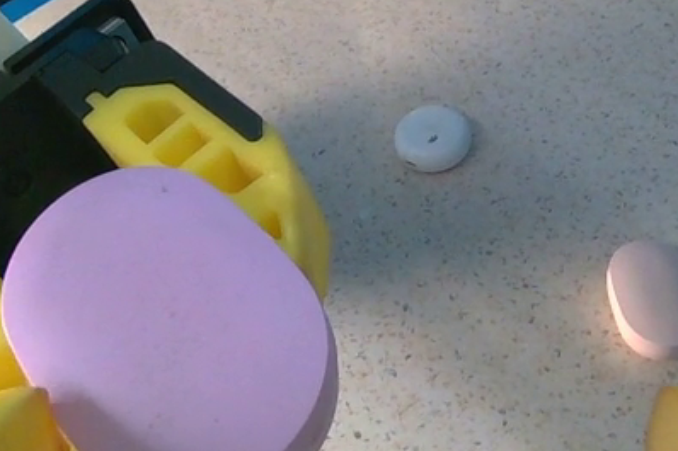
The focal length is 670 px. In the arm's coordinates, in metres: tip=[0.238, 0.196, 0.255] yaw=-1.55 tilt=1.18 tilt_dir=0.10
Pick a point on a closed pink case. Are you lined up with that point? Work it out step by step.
Closed pink case: at (656, 296)
Spot straight below the gripper: below the picture
Gap right in the picture ≈ 0.107 m
Gap up in the picture ≈ 0.131 m
Picture right, in the arm's axes = (cos(yaw), sin(yaw)) = (cos(-1.55), sin(-1.55)) = (0.021, -1.000)
Picture up, in the arm's axes = (-sin(yaw), cos(yaw)) = (1.000, 0.021)
Move = gap right × picture right + gap up × picture up = 0.107 × (0.021, -1.000) + 0.131 × (1.000, 0.021) = (0.133, -0.104) m
Goal = tip + move = (0.238, 0.196) + (0.133, -0.104) = (0.371, 0.092) m
Distance to move = √(0.133² + (-0.104)²) = 0.169 m
Lined up (within 0.02 m)? 0.169 ≥ 0.02, so no
